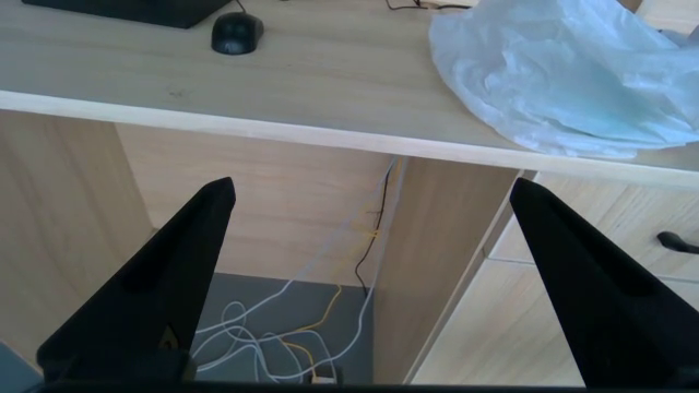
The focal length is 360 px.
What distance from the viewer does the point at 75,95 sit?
1.214ft

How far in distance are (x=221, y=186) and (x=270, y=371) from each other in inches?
47.16

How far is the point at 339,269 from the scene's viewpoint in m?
1.32

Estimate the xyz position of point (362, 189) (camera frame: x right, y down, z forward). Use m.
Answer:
(0.021, -0.048, 1.075)

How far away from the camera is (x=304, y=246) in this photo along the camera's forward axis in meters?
1.25

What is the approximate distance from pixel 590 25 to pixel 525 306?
401mm

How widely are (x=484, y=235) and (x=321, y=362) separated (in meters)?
0.91

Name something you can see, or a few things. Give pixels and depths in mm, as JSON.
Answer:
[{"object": "bag", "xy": [556, 66], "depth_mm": 345}]

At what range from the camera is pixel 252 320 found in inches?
49.58

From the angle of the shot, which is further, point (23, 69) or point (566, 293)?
point (23, 69)

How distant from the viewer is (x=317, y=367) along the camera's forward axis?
3.860ft

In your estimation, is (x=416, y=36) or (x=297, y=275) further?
(x=297, y=275)

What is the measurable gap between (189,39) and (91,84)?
0.480 ft

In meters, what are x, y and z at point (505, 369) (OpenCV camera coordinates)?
(0.297, 0.326, 0.708)

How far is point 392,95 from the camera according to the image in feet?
1.35

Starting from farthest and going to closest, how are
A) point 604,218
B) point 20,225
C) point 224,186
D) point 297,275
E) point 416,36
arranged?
point 297,275 > point 20,225 > point 416,36 > point 604,218 > point 224,186

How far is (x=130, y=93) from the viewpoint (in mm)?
378

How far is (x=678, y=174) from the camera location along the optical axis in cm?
37.2
